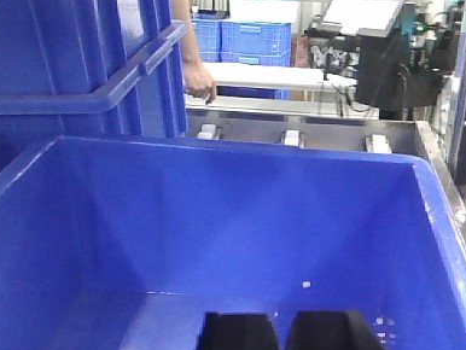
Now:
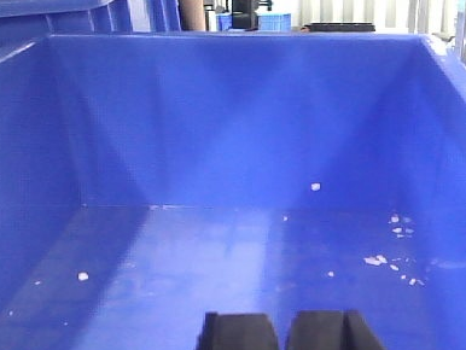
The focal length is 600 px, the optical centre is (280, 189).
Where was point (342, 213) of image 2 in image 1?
hidden
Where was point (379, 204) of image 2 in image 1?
[366, 305]
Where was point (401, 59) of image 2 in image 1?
[392, 180]
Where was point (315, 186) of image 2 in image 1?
[306, 284]
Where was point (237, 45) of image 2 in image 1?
[240, 156]
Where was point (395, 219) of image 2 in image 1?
[380, 320]
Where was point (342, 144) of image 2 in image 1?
[333, 249]
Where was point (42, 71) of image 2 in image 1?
[52, 173]
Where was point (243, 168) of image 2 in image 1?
[238, 264]
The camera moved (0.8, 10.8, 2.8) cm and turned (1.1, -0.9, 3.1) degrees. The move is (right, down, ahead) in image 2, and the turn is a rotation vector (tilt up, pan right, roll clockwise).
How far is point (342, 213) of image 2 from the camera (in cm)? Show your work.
Match in image 1: hidden, so can't triangulate
Depth by eye ≈ 56.5 cm
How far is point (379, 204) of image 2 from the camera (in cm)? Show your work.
Match in image 1: (366, 305)
Lens distortion: small
Corrected for the turn = (366, 305) rotated by (-1.1, 0.9, -3.1) degrees = (382, 312)
Disparity in y = 312 − 204 = 108 px
Pixels from centre = 312 − 189 = 123 px
Depth = (focal length × move down − pixels from centre × move ahead) / disparity = (600 × 10.8 − 123 × 2.8) / 108 = (6480 − 344.4) / 108 = 6135.6 / 108 = 56.8 cm
